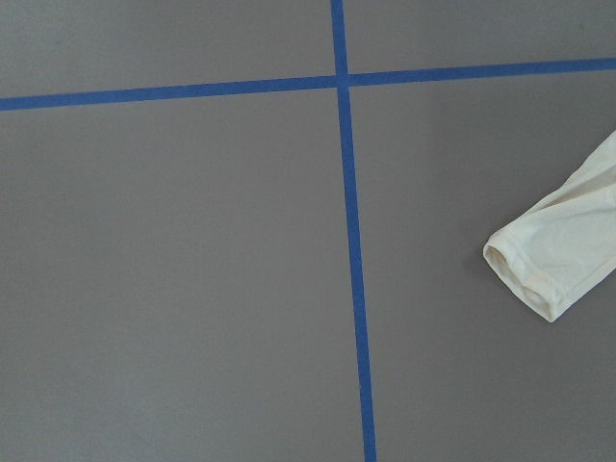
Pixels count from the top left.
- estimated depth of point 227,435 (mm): 372
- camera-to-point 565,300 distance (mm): 368
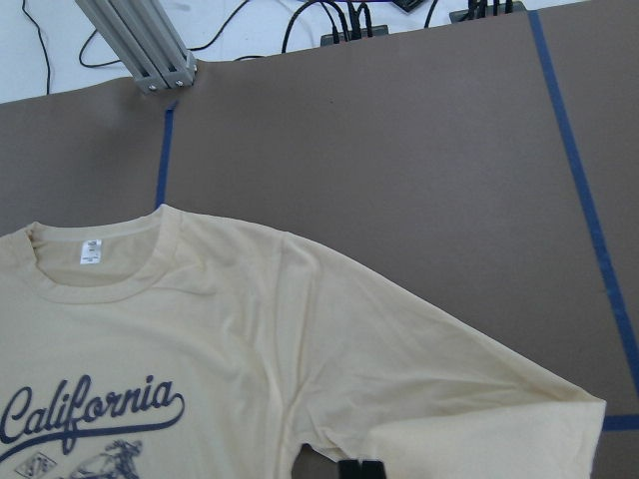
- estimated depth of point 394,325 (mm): 383
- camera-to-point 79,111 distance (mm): 553
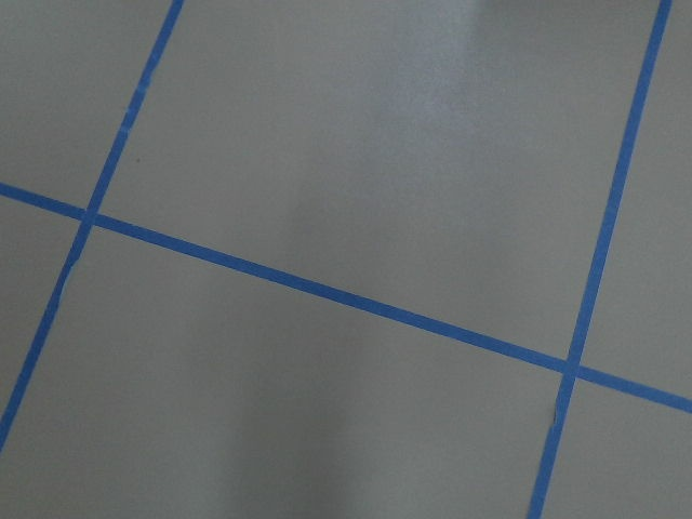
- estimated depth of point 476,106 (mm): 415
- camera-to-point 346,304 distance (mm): 394
